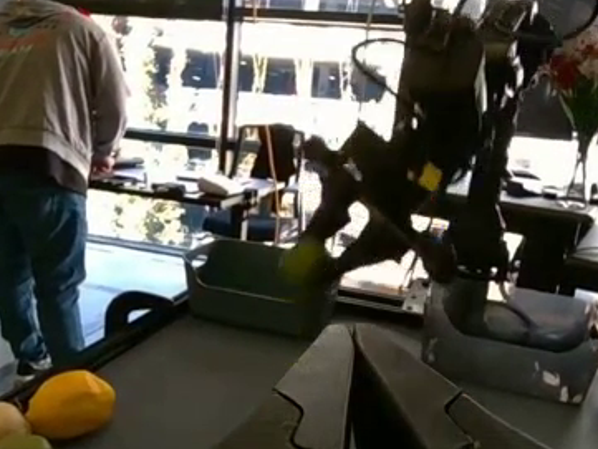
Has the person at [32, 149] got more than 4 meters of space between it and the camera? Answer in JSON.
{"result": false}
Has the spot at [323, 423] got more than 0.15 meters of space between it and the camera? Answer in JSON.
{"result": false}
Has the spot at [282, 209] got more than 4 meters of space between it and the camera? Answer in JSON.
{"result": false}
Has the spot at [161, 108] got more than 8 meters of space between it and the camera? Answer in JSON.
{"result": false}
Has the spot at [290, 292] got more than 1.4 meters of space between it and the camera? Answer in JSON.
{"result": false}
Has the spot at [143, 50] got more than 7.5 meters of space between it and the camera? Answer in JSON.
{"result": false}
